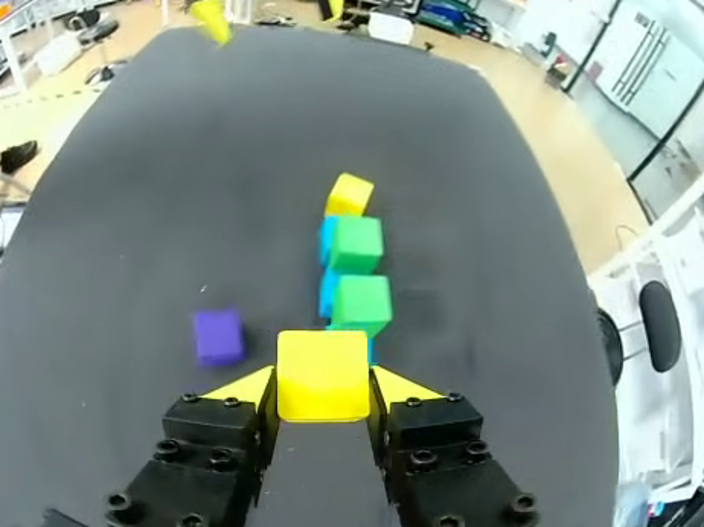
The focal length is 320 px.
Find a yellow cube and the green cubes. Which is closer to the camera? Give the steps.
Yellow cube: at (325, 375), depth ~ 9.4 cm
Green cubes: at (360, 300), depth ~ 19.0 cm
Depths: 9.4 < 19.0
Closer: yellow cube
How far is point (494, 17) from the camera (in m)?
2.956
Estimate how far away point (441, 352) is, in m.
0.245
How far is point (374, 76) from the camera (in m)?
0.446
